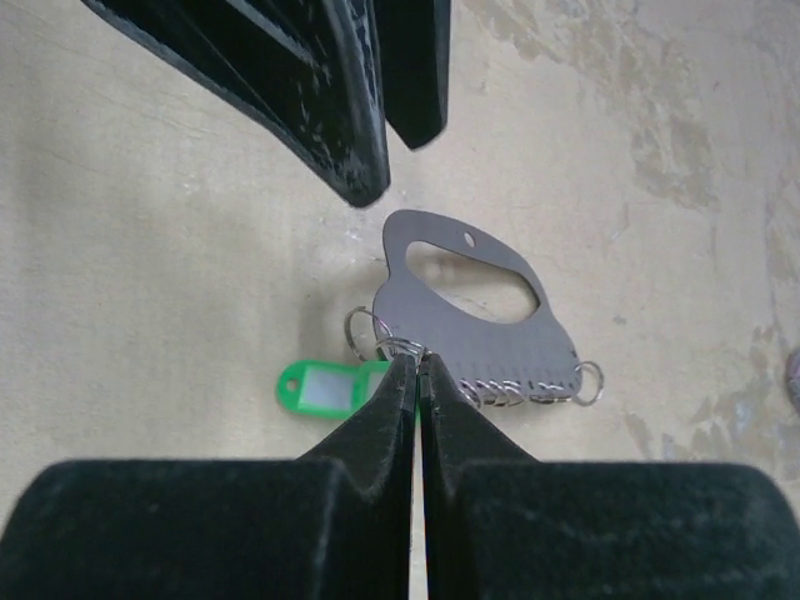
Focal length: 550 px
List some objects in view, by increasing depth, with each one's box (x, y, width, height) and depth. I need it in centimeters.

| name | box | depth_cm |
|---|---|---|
| green plastic object | [275, 360, 114, 59] | 21.7 |
| gray metal kalimba plate | [372, 210, 209, 186] | 26.0 |

